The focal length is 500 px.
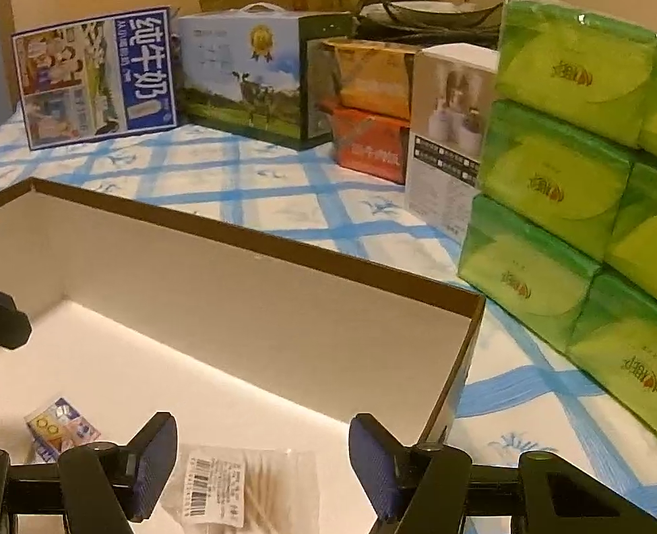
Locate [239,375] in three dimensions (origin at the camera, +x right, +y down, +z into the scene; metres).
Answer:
(-0.059, 0.072, 0.326)

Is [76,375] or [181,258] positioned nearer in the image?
[181,258]

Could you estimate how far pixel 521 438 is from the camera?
0.293m

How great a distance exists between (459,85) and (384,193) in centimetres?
18.7

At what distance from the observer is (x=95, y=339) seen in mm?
358

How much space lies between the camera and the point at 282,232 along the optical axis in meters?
0.514

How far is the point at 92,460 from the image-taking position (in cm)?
8.8

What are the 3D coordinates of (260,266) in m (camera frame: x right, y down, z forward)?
(-0.036, 0.000, 0.269)

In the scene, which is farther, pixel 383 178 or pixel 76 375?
pixel 383 178

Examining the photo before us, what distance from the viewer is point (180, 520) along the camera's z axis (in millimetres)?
235

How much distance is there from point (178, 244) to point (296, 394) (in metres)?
0.117

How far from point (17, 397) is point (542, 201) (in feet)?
1.358

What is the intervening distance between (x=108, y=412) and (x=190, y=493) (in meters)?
0.088

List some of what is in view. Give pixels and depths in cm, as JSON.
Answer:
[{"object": "packets", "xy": [62, 430], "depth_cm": 27.4}]

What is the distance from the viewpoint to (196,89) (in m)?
0.822

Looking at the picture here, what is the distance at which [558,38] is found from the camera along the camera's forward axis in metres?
0.313

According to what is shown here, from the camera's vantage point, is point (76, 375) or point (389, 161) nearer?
point (76, 375)

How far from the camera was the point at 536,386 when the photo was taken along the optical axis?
0.331 metres
